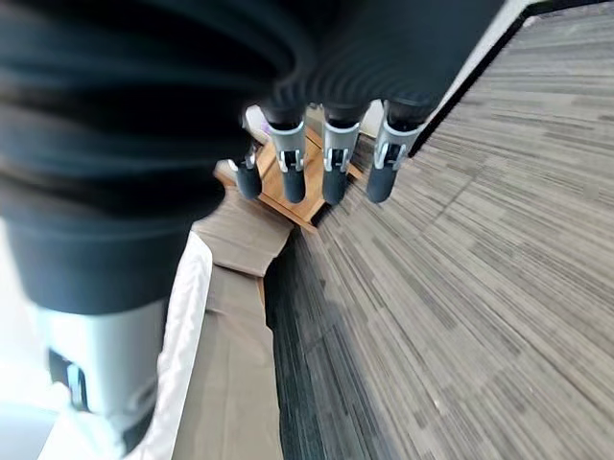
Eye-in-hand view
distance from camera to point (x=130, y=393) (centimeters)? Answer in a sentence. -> The range from the camera to point (x=130, y=393) is 9.8 cm.
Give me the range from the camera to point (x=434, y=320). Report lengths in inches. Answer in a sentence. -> The camera sees point (x=434, y=320) at a depth of 29.9 in.
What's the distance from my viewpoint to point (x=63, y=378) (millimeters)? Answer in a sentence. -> The depth of point (x=63, y=378) is 90 mm.
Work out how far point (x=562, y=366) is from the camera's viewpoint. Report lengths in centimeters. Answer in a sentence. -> The range from the camera to point (x=562, y=366) is 52.2 cm.
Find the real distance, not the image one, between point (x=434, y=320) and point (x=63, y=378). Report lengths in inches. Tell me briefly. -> Straight-line distance, point (x=434, y=320) to point (x=63, y=378): 31.7 in.
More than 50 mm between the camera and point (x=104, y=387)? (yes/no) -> yes
